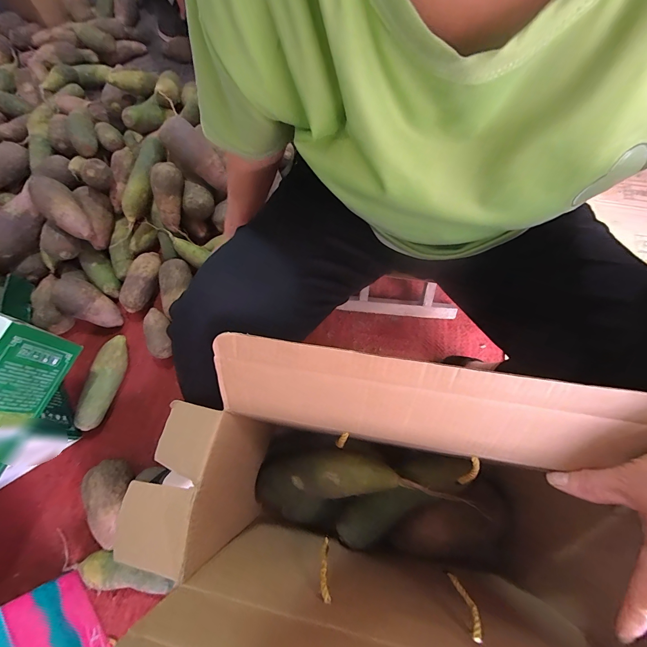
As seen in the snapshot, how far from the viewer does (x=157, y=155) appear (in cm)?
68.3

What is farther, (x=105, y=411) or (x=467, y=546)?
(x=105, y=411)

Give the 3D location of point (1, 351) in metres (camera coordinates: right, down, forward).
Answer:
(-0.465, 0.040, 0.435)

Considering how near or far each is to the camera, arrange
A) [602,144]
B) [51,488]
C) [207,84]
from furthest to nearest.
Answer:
[51,488] → [207,84] → [602,144]

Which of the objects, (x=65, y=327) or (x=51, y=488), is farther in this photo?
(x=65, y=327)

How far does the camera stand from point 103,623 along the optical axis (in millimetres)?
526

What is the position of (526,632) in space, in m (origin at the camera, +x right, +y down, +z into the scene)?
(0.188, 0.286, 0.298)

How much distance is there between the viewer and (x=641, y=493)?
8.19 inches

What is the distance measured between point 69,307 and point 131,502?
1.839ft

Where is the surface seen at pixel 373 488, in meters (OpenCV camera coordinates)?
(0.061, 0.204, 0.389)

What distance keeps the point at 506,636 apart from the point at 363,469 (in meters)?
0.19

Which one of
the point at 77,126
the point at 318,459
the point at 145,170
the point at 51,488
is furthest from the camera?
the point at 77,126

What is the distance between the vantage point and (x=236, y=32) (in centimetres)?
20.4

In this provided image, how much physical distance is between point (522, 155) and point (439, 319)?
51.9 cm

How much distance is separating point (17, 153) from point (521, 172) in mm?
1152

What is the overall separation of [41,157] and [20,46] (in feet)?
2.42

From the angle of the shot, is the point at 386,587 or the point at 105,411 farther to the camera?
the point at 105,411

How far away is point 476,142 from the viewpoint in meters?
0.22

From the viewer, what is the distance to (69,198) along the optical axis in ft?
2.15

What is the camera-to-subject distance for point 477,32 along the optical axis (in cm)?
16.1

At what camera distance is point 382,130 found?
212 mm

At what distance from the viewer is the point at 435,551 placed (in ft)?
1.33

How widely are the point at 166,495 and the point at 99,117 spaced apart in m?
1.06
